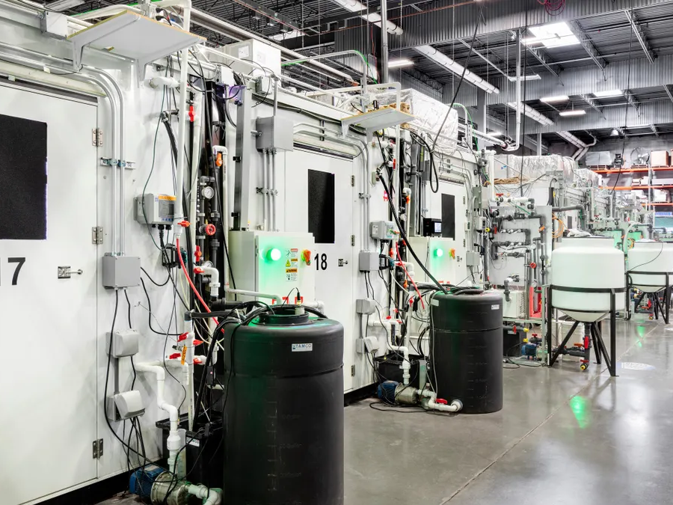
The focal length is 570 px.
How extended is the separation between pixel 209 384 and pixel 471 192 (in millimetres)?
4579

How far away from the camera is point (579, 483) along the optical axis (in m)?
3.32

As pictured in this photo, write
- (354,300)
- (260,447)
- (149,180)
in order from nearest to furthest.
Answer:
(260,447)
(149,180)
(354,300)

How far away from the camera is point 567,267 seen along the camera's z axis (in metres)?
6.19

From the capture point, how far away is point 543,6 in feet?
27.7

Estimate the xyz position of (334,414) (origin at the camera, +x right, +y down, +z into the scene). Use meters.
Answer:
(-0.01, 0.79, 2.82)

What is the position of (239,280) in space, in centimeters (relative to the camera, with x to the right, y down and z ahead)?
(-64, 19, 385)

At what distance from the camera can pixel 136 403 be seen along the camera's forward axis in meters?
3.15

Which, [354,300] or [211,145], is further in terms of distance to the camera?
[354,300]

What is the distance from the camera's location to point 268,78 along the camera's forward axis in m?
4.11

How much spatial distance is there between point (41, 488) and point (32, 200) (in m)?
1.43

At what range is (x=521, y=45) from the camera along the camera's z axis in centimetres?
1113

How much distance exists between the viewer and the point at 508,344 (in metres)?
6.99

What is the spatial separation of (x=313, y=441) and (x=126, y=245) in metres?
1.50

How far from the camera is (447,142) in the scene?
20.9ft

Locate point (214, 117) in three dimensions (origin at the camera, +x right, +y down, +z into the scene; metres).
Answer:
(-0.78, -0.87, 3.74)

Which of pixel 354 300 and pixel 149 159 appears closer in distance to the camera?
pixel 149 159

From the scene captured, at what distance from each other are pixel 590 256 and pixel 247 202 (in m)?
3.94

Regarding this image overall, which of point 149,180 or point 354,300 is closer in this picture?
point 149,180

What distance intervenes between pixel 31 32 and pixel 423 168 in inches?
155

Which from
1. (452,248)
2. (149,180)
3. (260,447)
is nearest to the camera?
(260,447)

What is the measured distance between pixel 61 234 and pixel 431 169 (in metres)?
4.01

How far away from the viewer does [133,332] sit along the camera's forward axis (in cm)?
321
